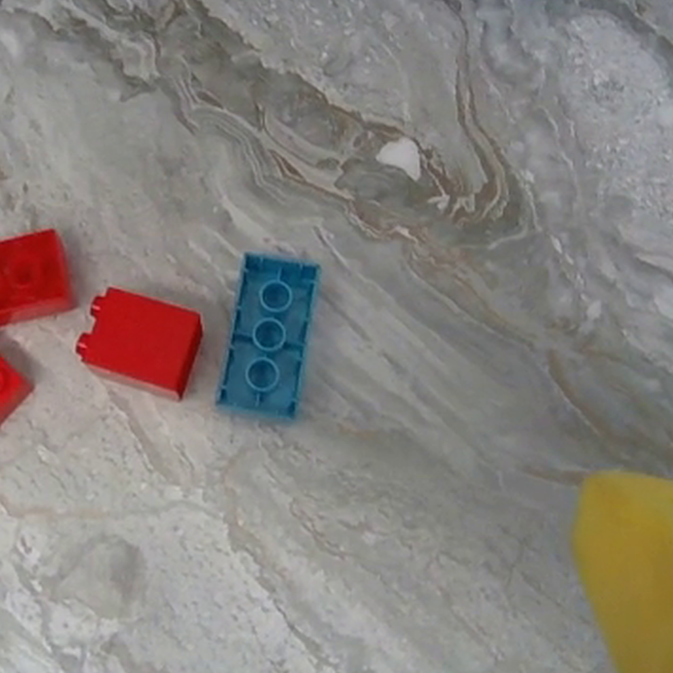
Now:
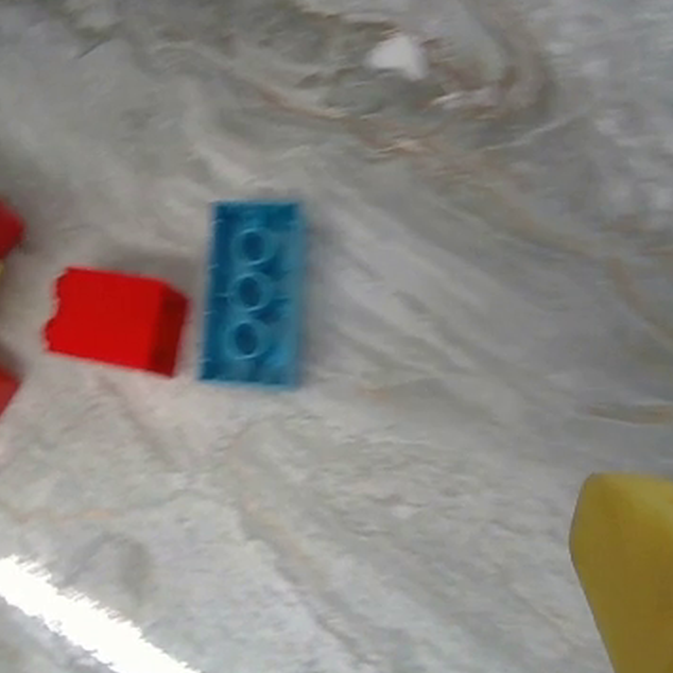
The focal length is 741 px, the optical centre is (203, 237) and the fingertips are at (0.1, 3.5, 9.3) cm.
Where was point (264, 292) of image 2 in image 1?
[281, 336]
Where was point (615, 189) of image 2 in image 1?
[559, 296]
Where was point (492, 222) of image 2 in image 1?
[463, 307]
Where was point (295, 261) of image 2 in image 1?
[309, 315]
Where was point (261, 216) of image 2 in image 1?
[283, 271]
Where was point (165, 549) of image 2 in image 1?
[157, 552]
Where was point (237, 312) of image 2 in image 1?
[256, 350]
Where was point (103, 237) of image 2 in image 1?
[128, 265]
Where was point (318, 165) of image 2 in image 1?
[327, 236]
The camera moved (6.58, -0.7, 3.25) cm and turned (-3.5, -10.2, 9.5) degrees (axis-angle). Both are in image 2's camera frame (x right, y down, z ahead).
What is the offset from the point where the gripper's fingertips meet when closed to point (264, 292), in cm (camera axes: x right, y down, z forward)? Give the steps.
Match in image 1: (281, 336)
Lens distortion: small
Without the rotation = (281, 336) rotated by (3.5, 10.2, -9.5) degrees = (429, 267)
Disparity in x = 429 - 264 = 165 px
Pixels from centre = 429 - 203 = 226 px
Depth = (focal length * move right - pixels from centre * move ahead) / disparity = (741 * 6.58 - 226 * 3.25) / 165 = (4875.78 - 734.5) / 165 = 4141.28 / 165 = 25.1 cm
Right of the camera = (x - centre x) * depth / focal length = (264 - 203) * 25.1 / 741 = 2.1 cm
Down from the camera = (y - centre y) * depth / focal length = (292 - 237) * 25.1 / 741 = 1.9 cm
From the fingertips = (right, down, depth) - fingertips = (2.1, 1.9, 25.1) - (0.1, 3.5, 9.3) = (2.0, -1.6, 15.8) cm
Between the fingers? no
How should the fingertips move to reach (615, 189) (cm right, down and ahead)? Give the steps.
Match in image 1: (559, 296)
Lens distortion: small
Without the rotation = (559, 296) rotated by (3.5, 10.2, -9.5) degrees = (740, 177)
Disparity in x = 740 - 615 = 125 px
Pixels from centre = 740 - 203 = 537 px
Depth = (focal length * move right - pixels from centre * move ahead) / disparity = (741 * 6.58 - 537 * 3.25) / 125 = (4875.78 - 1745.25) / 125 = 3130.53 / 125 = 25.0 cm
Right of the camera: about 14.1 cm
Down from the camera: about -1.6 cm
From the fingertips = (right, down, depth) - fingertips = (14.1, -1.6, 25.0) - (0.1, 3.5, 9.3) = (14.0, -5.1, 15.7) cm
Between the fingers? no
